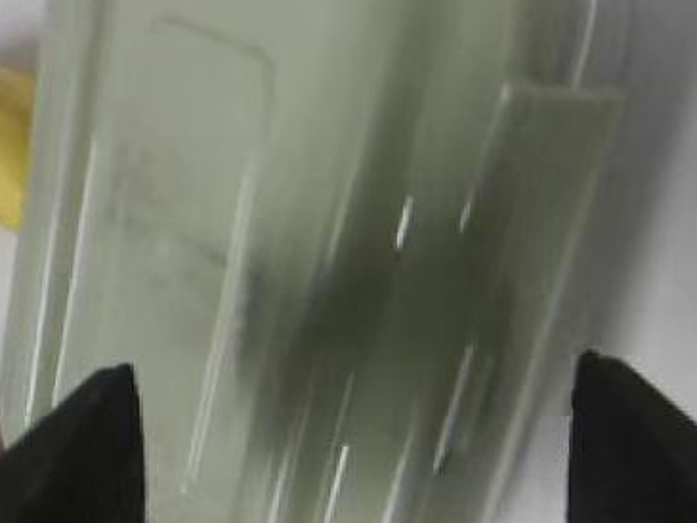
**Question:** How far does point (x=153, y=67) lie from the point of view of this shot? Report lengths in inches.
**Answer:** 5.6 in.

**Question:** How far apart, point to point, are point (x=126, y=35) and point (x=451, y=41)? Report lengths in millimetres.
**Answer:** 62 mm.

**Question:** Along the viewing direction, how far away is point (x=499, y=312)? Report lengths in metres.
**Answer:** 0.119 m.

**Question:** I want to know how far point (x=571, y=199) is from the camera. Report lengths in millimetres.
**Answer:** 121 mm.

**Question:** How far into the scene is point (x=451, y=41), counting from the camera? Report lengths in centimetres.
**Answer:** 10.7 cm.

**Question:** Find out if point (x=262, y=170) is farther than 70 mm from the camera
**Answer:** Yes.

